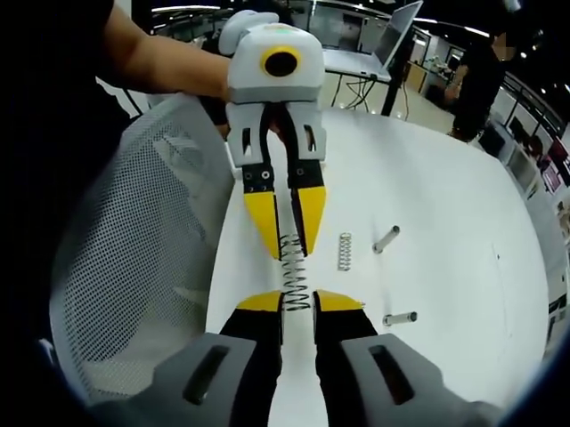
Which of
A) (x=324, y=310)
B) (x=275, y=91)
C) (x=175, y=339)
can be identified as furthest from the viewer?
(x=175, y=339)

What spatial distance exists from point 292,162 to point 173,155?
0.606 feet

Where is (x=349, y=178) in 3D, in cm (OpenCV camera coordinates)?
(10.3, -5.9, 32.6)

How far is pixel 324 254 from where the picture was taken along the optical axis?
242mm

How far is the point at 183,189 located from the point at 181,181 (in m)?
0.012

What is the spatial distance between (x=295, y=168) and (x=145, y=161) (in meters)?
0.186

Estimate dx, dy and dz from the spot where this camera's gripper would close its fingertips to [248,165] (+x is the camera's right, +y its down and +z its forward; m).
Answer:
(-0.035, -0.094, 0.006)

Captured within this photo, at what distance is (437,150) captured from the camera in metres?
0.425

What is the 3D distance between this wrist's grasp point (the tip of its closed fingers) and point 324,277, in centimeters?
10.8

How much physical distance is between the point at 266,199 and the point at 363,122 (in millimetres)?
462

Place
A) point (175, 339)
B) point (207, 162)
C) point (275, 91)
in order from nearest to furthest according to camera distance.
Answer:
point (275, 91), point (175, 339), point (207, 162)

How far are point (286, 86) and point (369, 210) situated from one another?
0.750 feet

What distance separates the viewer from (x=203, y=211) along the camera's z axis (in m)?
0.279

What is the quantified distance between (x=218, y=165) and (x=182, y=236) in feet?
0.458

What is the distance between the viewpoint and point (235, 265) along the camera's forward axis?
0.750ft

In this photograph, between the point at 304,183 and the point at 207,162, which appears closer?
the point at 304,183

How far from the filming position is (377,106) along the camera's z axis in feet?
6.951

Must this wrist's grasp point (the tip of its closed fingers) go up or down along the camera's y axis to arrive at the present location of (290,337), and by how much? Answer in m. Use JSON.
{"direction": "down", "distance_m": 0.083}

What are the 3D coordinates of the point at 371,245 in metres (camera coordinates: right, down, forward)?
(0.114, 0.050, 0.251)

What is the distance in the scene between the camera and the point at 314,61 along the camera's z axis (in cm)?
10.6

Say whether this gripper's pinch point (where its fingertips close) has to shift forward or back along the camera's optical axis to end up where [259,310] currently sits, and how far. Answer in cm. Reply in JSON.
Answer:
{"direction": "back", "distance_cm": 4.2}

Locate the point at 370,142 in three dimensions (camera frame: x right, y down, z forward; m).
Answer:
(0.183, -0.161, 0.400)

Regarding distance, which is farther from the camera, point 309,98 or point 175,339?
point 175,339

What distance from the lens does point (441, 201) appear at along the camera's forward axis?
1.016 ft

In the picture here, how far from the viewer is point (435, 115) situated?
8.870 feet

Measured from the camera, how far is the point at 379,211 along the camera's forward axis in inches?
11.30

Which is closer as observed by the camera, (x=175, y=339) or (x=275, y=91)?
(x=275, y=91)
